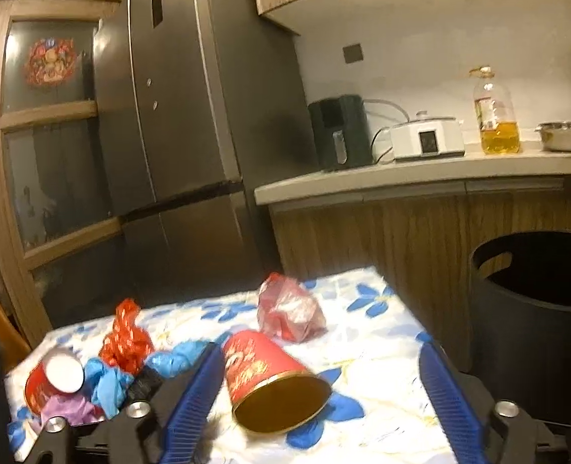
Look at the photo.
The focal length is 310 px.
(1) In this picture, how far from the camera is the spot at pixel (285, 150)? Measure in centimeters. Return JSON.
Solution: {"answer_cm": 119.8}
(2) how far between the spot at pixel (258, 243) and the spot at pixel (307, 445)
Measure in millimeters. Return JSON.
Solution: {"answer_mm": 821}
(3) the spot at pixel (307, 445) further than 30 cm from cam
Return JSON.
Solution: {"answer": false}
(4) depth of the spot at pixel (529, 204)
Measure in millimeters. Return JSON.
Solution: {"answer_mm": 623}
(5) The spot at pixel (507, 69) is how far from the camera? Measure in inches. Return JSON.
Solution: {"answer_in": 36.6}
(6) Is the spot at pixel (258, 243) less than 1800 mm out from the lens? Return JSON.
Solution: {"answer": true}
